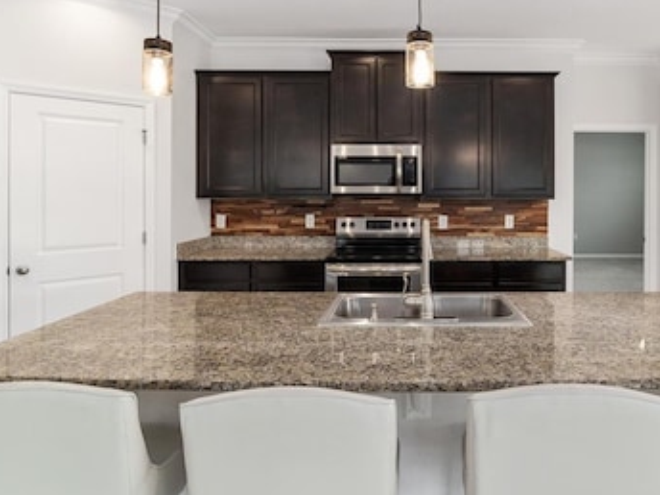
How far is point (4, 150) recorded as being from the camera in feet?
11.5

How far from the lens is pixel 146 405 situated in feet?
6.58

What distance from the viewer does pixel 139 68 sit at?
3964 millimetres

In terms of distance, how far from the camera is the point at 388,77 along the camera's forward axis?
4.33 metres

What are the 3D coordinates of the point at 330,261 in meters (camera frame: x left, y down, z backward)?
(-0.03, 0.09, -4.28)

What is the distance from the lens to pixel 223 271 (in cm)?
441

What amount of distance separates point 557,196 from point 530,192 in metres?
0.40

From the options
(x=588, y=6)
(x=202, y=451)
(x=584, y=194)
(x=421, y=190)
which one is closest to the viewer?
(x=202, y=451)

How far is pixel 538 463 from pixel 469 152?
11.1 ft

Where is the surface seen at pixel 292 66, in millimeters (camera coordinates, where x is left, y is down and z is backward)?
(296, -1533, -4816)

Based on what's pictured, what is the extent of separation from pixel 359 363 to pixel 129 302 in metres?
1.34

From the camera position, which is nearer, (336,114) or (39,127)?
(39,127)

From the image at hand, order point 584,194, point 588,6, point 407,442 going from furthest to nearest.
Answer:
1. point 584,194
2. point 588,6
3. point 407,442

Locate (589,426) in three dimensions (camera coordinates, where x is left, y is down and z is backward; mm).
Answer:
(-557, 381, -1203)

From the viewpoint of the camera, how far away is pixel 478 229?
470 centimetres

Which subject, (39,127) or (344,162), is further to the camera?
(344,162)

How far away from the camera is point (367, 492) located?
132 cm

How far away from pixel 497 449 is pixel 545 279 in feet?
10.1

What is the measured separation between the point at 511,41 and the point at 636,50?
126 cm

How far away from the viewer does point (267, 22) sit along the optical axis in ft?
14.0

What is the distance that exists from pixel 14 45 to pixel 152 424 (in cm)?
263

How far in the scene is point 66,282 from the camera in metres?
3.81
